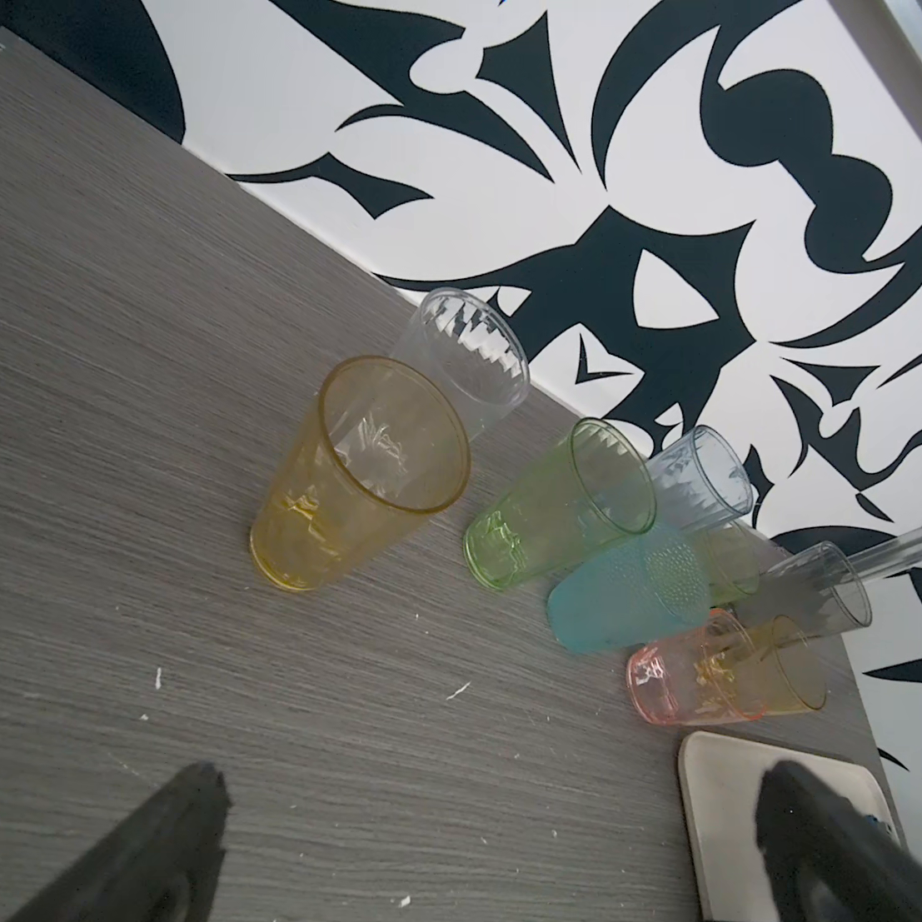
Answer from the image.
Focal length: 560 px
If someone wants to set a spoon beside the tall green tumbler at pixel column 580, row 501 on the side opposite the gripper, which side, left or right, in the camera's view should they use? Answer in JSON.
Answer: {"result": "right"}
From the camera's view, which way should the tall green tumbler at pixel column 580, row 501 not be slid if it is meant to get closer to the tall amber tumbler at pixel column 342, row 505 sideways: right or left? Answer in JSON.
Answer: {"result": "right"}
